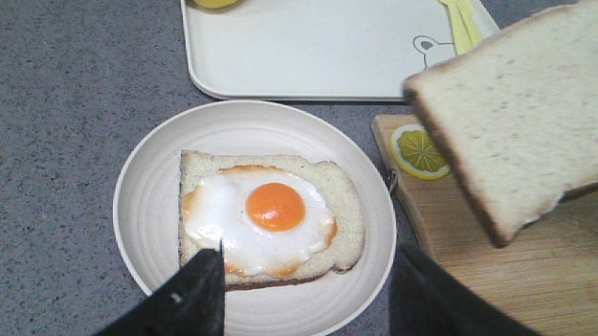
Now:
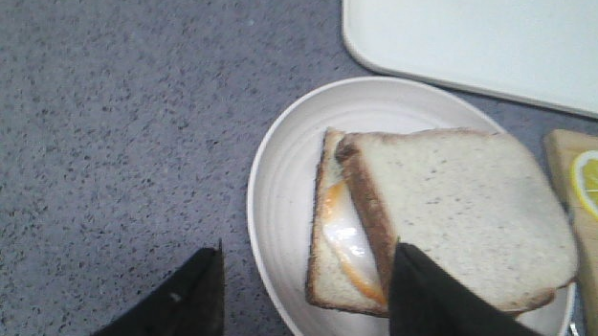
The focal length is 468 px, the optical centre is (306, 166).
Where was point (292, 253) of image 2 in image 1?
[166, 258]
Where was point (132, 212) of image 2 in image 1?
[16, 256]
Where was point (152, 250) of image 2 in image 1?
[39, 282]
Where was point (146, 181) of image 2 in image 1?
[26, 228]
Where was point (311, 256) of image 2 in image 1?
[179, 253]
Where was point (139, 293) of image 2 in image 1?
[32, 319]
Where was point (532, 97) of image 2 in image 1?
[357, 95]
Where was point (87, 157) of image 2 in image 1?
out of view
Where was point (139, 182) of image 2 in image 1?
[19, 230]
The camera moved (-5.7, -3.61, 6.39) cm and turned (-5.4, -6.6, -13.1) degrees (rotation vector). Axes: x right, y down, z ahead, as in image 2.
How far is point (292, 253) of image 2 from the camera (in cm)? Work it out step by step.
Match in image 1: (166, 258)
Lens distortion: small
Corrected for the turn = (166, 258) rotated by (5.4, 6.6, 13.1) degrees = (212, 185)
Parallax in x = 212 - 292 = -80 px
Pixels from centre = 212 - 306 = -94 px
Depth = (focal length × move right - pixels from centre × move ahead) / parallax = (468 × (-5.7) - (-94) × 6.39) / (-80) = (-2667.6 - (-600.66)) / (-80) = -2066.94 / (-80) = 25.8 cm
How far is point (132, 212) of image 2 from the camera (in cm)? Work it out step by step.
Match in image 1: (16, 256)
Lens distortion: small
Corrected for the turn = (16, 256) rotated by (5.4, 6.6, 13.1) degrees = (80, 150)
Parallax in y = 150 - 212 = -62 px
Pixels from centre = 150 - 166 = -16 px
Depth = (focal length × move down - pixels from centre × move ahead) / parallax = (468 × (-3.61) - (-16) × 6.39) / (-62) = (-1689.48 - (-102.24)) / (-62) = -1587.24 / (-62) = 25.6 cm
